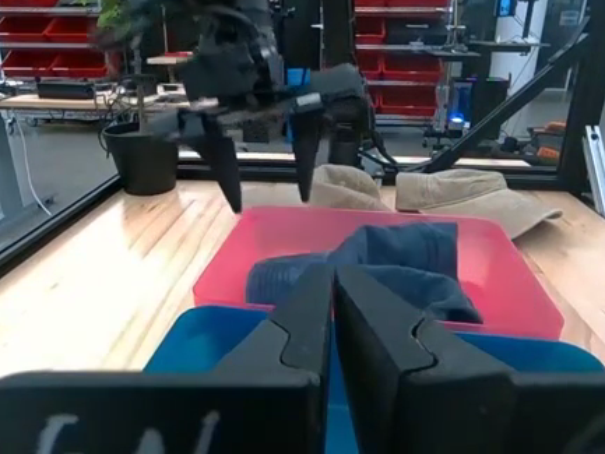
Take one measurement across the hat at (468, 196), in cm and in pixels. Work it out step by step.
True size ≈ 20.5 cm
Opposite edges: (397, 178), (552, 217)
Size in the image = √((552 − 397)² + (217 − 178)²) = 160 px
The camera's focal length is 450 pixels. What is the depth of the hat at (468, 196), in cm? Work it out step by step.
Depth = focal length × true size / size in the image = 450 × 20.5 / 160 = 57.7 cm
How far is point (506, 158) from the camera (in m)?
0.90
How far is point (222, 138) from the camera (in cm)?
38.9
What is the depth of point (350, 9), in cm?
61.8
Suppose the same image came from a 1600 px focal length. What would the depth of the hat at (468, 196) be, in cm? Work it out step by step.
Depth = focal length × true size / size in the image = 1600 × 20.5 / 160 = 205.0 cm
